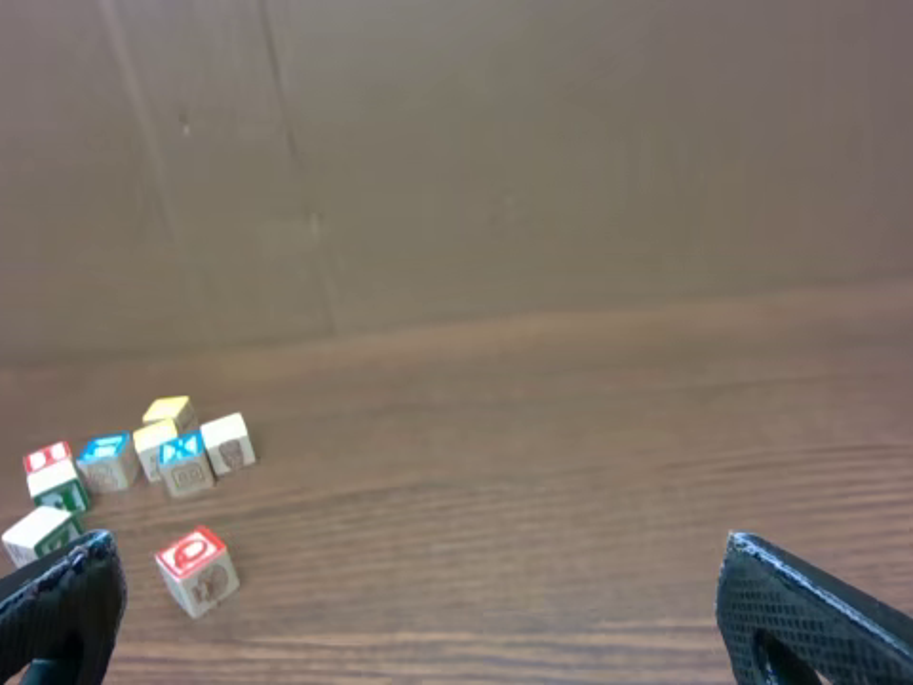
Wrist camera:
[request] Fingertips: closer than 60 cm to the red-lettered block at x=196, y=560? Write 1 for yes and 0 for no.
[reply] 1
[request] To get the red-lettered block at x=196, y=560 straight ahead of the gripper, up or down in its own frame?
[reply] down
